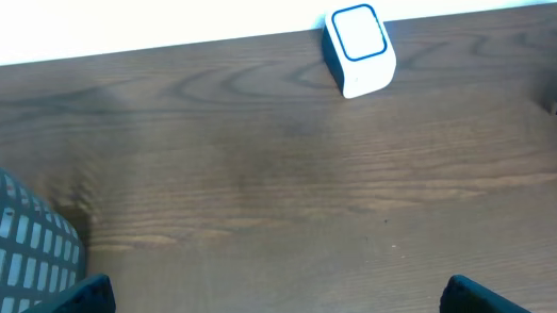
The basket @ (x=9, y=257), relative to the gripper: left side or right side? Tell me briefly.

My answer: left.

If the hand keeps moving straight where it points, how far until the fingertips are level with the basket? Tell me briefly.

Around 15.6 cm to go.

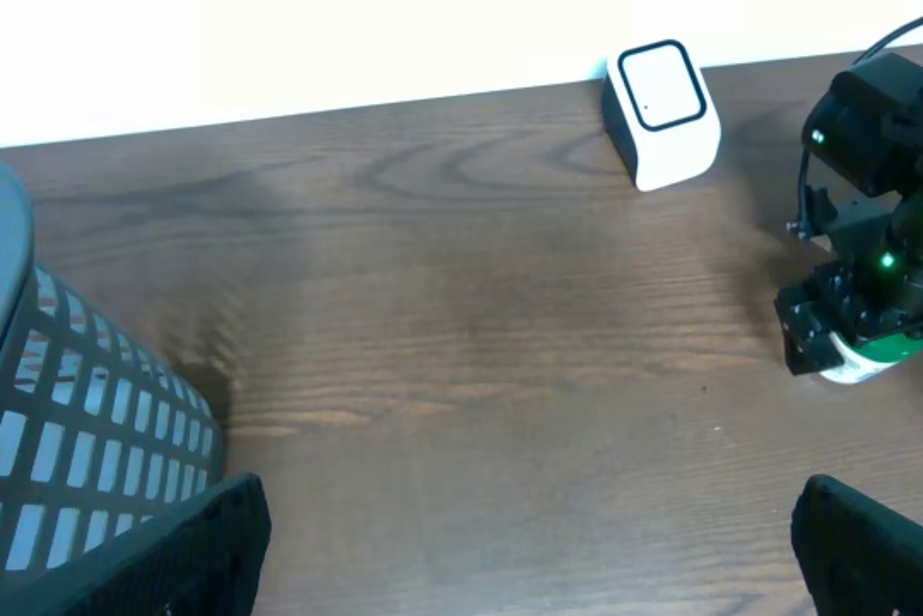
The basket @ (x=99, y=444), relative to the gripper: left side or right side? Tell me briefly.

My answer: left.

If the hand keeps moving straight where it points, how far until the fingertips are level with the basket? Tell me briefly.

Around 15.6 cm to go.

